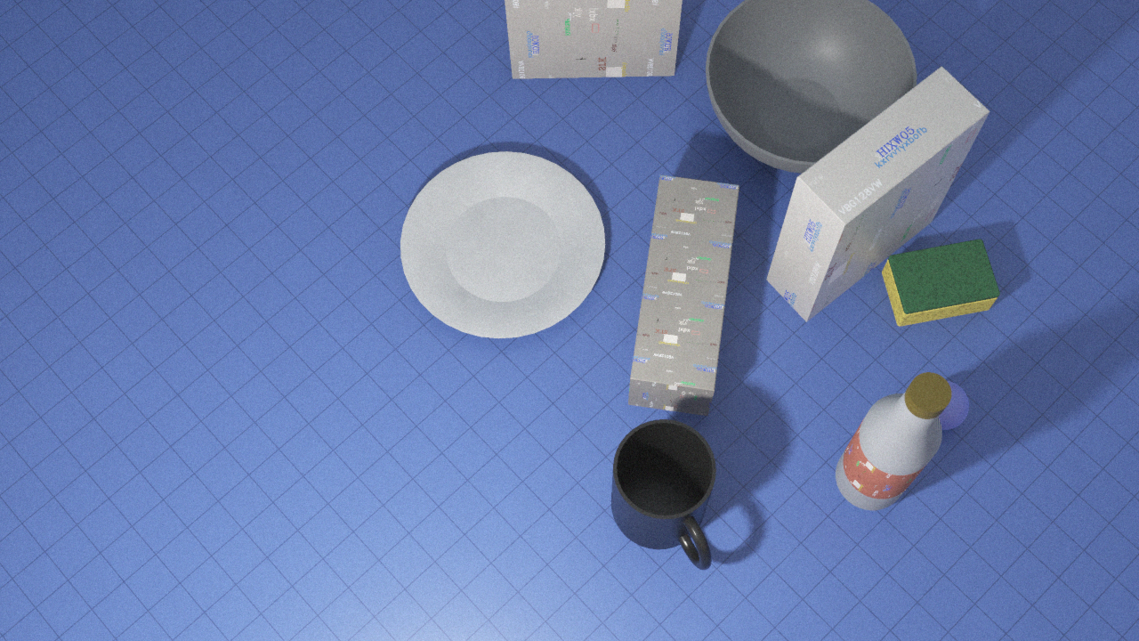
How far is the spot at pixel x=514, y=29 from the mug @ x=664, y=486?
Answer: 0.4m
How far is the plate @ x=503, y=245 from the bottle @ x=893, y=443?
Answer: 0.4m
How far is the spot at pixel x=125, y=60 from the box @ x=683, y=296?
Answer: 0.6m
